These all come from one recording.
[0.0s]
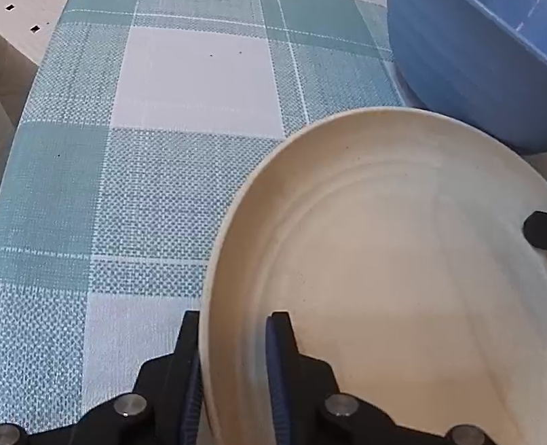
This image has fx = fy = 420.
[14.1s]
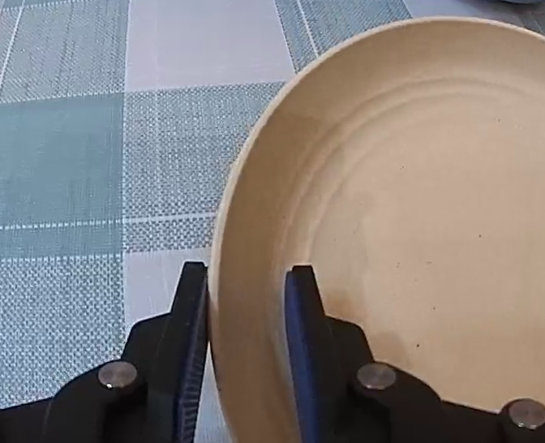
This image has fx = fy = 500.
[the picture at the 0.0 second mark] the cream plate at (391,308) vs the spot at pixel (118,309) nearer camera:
the spot at pixel (118,309)
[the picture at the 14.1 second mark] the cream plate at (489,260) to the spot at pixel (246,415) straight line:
105 millimeters
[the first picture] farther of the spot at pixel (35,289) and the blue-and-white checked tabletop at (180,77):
the blue-and-white checked tabletop at (180,77)
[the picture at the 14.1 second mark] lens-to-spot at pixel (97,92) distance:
208 millimeters
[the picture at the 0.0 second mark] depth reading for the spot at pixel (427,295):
162 millimeters
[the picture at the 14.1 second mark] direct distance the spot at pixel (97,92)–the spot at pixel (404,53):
133 millimeters
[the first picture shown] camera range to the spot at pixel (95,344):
123 millimeters
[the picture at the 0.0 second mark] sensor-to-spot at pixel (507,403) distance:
146 millimeters
